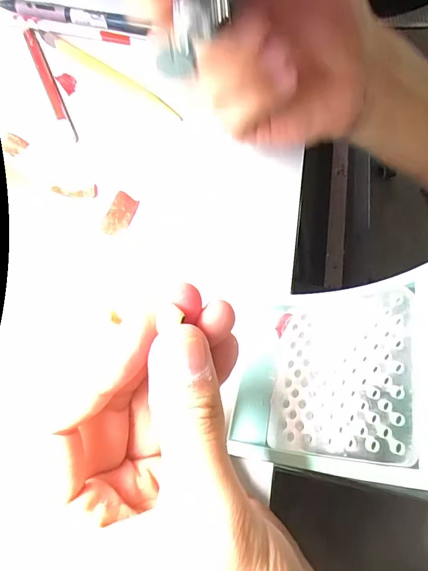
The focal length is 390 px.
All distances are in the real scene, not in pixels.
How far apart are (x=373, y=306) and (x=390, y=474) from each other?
62 mm

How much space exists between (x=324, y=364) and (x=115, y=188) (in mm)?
159

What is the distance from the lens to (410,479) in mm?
119

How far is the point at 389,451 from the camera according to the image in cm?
12.9

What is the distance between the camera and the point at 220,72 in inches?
6.63

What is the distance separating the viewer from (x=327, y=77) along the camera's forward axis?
202mm

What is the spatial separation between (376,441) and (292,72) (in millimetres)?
157

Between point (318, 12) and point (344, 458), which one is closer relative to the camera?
point (344, 458)

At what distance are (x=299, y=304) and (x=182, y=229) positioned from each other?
89mm

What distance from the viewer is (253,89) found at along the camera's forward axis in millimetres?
174

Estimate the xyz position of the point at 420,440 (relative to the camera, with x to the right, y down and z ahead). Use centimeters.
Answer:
(6.4, 4.8, 12.1)

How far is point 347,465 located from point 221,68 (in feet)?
0.54

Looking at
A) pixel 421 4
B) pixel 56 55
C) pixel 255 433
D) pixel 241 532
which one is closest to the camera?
pixel 241 532

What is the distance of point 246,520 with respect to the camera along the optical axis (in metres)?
0.10

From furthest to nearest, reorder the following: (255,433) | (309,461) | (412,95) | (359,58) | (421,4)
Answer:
1. (421,4)
2. (412,95)
3. (359,58)
4. (255,433)
5. (309,461)

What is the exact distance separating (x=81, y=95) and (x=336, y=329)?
23.6cm

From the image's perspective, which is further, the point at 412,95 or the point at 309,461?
the point at 412,95

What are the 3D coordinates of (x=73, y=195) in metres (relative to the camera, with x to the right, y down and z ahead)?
(-0.085, -0.055, 0.236)

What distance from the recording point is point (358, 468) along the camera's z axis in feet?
0.44

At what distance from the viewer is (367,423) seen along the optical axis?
139mm

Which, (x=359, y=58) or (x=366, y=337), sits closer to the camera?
(x=366, y=337)

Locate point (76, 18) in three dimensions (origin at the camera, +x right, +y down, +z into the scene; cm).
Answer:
(-10.8, -21.0, 30.6)

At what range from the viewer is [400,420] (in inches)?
5.15
